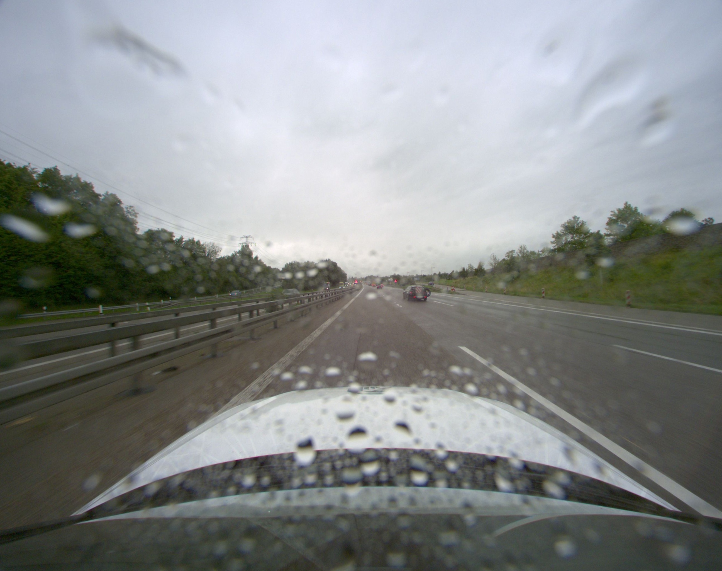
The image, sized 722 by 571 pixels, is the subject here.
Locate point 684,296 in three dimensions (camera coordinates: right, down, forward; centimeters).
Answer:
(2086, 81, 1769)

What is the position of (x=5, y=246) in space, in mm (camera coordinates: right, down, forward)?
(-33129, -3439, 24861)

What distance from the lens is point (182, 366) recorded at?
5364 mm

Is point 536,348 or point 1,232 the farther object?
point 1,232

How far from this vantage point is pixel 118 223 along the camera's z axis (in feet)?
122

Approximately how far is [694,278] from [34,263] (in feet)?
185

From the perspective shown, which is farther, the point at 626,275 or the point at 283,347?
the point at 626,275

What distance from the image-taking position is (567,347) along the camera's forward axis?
20.4ft

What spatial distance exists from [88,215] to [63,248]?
707 cm

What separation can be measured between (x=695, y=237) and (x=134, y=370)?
1389 inches

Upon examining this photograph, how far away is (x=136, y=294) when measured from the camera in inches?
1744

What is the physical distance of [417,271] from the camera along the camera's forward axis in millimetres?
23276

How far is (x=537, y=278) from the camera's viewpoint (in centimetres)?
4190

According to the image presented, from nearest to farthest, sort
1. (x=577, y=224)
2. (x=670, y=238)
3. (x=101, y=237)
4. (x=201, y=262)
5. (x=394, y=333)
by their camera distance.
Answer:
1. (x=394, y=333)
2. (x=670, y=238)
3. (x=101, y=237)
4. (x=577, y=224)
5. (x=201, y=262)

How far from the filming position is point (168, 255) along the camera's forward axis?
58271mm

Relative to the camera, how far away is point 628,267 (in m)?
25.9

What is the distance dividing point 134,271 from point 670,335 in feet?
179

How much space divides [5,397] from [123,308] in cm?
4273

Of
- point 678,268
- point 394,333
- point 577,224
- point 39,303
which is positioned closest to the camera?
point 394,333

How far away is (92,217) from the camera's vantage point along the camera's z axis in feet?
114

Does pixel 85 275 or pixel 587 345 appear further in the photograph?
pixel 85 275

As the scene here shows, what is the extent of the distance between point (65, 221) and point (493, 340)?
1750 inches

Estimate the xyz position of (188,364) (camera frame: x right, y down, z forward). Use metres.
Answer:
(-3.58, 1.60, 5.47)
